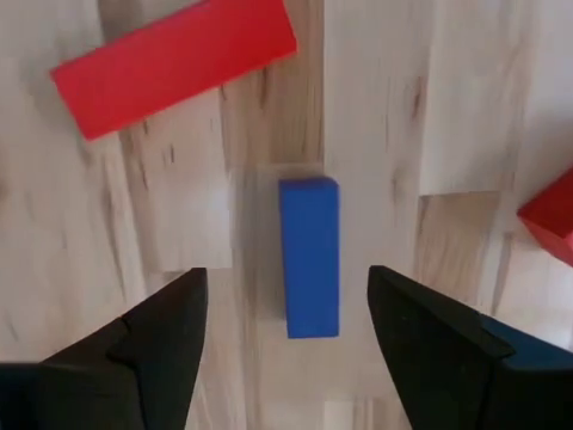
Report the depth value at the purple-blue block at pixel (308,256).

174 millimeters

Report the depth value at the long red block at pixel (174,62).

139 millimeters

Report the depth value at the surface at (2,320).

182 millimeters

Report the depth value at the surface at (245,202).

176 millimeters

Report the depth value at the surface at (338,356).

210 millimeters

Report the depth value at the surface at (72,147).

159 millimeters

